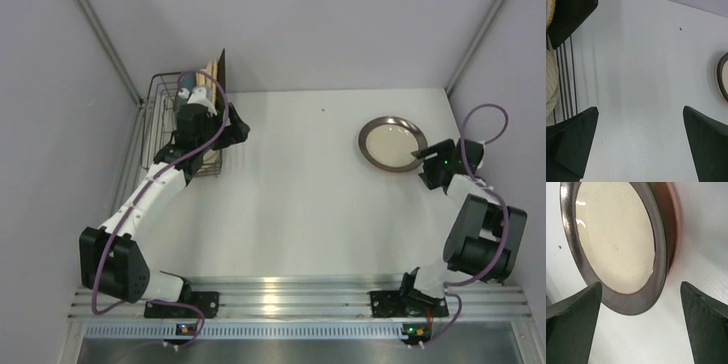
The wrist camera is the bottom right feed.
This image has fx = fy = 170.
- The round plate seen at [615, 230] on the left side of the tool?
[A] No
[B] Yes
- B
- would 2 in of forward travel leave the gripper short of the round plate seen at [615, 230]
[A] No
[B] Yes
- B
